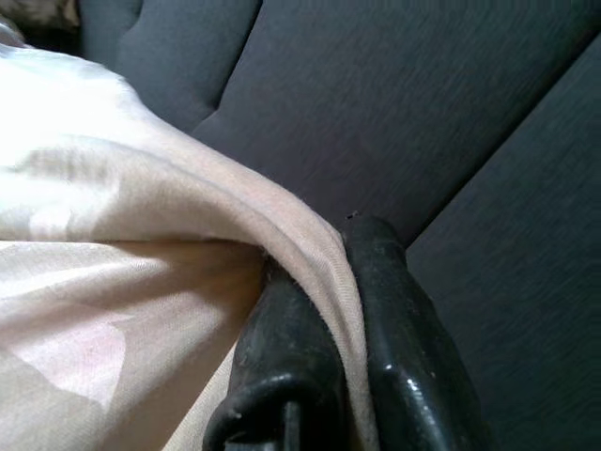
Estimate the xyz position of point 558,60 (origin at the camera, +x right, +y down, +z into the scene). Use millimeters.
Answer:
(154, -98, 221)

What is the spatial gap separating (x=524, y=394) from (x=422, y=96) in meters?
0.206

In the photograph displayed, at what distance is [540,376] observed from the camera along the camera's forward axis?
0.225m

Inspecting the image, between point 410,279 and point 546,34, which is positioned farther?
point 546,34

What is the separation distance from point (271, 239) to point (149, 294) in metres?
0.036

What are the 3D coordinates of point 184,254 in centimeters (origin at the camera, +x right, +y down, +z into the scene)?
(-2.6, 0.7, 8.4)

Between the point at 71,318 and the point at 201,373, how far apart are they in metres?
0.032

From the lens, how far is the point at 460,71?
0.254m

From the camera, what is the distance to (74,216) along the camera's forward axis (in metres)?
0.091

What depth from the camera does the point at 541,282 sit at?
0.226m

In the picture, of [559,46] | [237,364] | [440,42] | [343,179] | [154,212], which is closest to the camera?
[237,364]

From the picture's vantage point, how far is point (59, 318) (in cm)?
8.0

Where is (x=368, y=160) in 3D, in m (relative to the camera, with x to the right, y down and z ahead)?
(0.053, -0.050, 0.292)

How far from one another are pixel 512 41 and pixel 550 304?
0.166 meters

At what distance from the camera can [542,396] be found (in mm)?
223

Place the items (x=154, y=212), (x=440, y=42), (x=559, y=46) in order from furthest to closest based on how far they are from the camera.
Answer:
(x=440, y=42), (x=559, y=46), (x=154, y=212)

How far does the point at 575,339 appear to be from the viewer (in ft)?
0.707

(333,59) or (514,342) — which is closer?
(514,342)

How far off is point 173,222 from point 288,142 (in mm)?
265

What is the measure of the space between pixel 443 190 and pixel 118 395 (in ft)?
0.789

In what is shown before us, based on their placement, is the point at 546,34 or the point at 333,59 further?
the point at 333,59

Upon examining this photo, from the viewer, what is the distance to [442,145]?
26.2 centimetres

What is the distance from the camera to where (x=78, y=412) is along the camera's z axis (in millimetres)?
68
